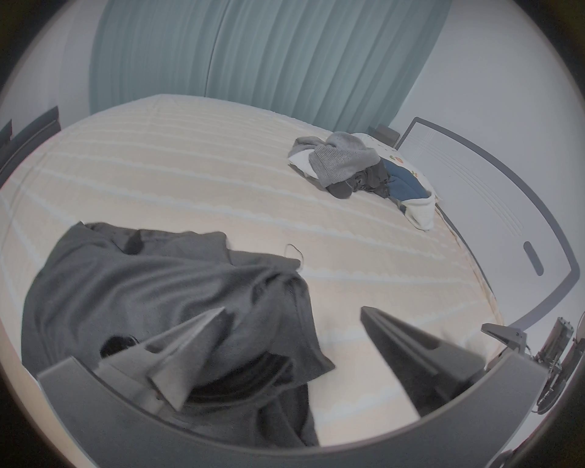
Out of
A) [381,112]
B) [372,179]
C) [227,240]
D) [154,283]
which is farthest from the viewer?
[381,112]

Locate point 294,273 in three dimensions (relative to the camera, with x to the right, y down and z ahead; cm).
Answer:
(0.3, 4.0, 16.0)

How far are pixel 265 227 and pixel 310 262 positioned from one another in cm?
7.5

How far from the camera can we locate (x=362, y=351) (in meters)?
0.141

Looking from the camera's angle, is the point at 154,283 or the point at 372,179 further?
the point at 372,179

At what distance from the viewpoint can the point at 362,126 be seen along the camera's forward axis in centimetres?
131.0

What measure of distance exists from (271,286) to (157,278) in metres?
0.107

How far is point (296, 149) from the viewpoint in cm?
39.5

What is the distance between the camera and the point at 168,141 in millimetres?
283

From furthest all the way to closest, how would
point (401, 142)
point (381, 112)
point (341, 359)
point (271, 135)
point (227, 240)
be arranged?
point (381, 112), point (401, 142), point (271, 135), point (227, 240), point (341, 359)

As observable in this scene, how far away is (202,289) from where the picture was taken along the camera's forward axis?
0.396ft

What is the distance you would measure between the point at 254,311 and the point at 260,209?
5.90 inches

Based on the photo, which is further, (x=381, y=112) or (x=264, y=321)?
(x=381, y=112)

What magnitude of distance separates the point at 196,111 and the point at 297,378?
85.7cm

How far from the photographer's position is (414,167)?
2.268ft

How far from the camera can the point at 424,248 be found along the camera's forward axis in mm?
350

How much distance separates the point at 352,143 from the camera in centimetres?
33.8

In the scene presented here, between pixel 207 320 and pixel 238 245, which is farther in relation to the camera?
pixel 238 245

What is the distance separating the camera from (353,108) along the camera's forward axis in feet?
3.799

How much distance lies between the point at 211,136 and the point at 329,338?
50.1 cm

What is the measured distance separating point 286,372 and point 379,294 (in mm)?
166

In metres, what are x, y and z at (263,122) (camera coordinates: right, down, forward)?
(-0.126, -0.505, 0.618)

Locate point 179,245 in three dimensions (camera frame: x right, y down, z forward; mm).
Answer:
(-110, 11, 134)
